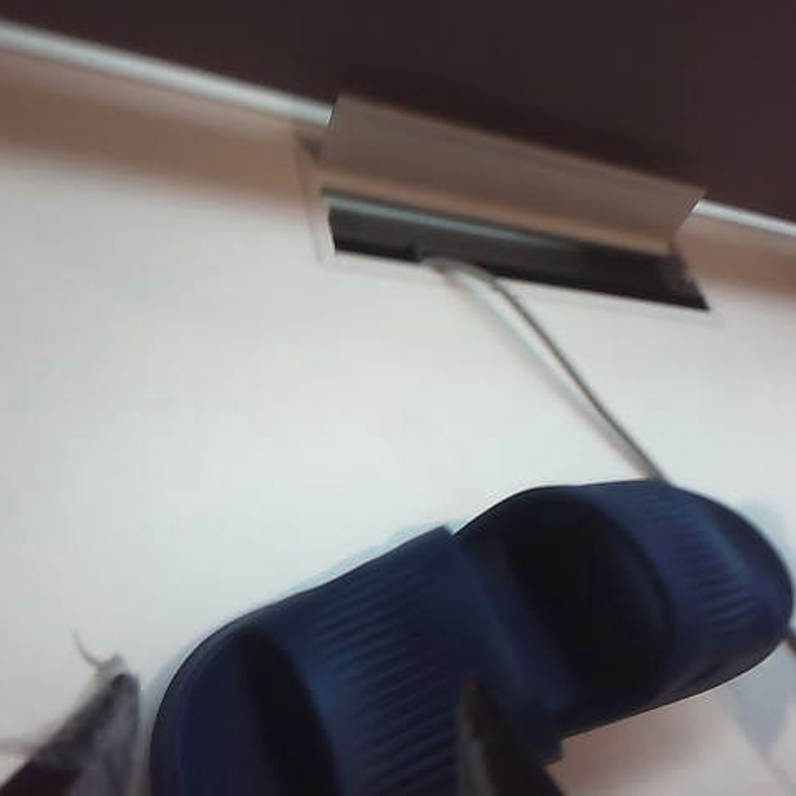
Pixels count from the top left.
In 3D, how far are the fingertips from the slipper near (597, 604), in centimeters? Answer: 29 cm away.
